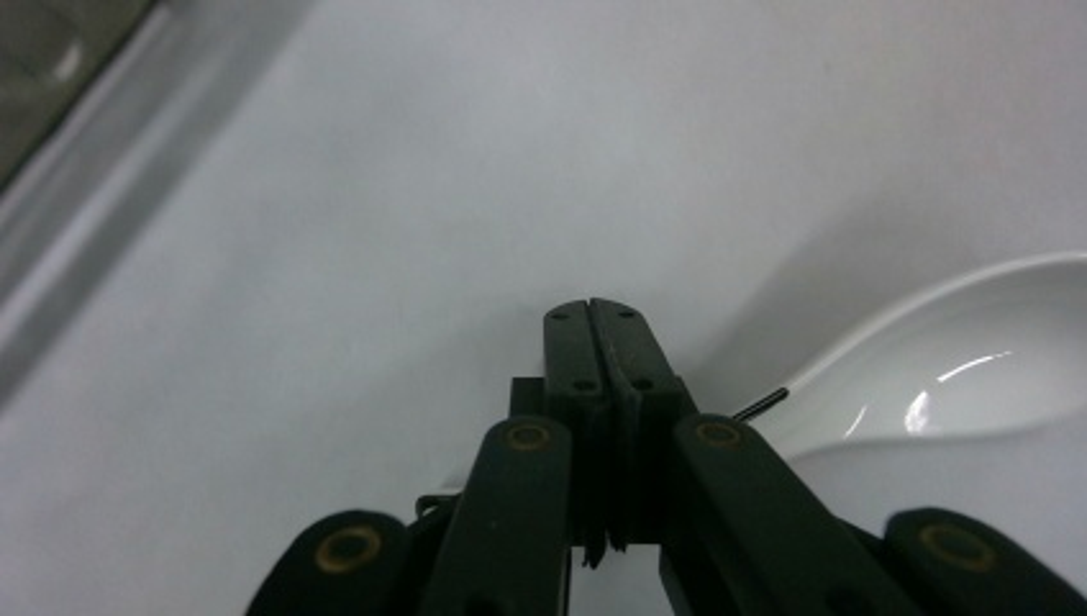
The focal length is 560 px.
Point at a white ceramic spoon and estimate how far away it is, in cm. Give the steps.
Position in the image: (965, 365)
Edge pixels: (912, 299), (935, 438)
Size in pixels = √((935 − 912)² + (438 − 299)²) = 141 px
Real size ≈ 2.9 cm
Depth = focal length × real size / size in pixels = 560 × 2.9 / 141 = 11.5 cm
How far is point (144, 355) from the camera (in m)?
0.108
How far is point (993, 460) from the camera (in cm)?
11.6
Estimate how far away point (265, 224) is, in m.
0.111
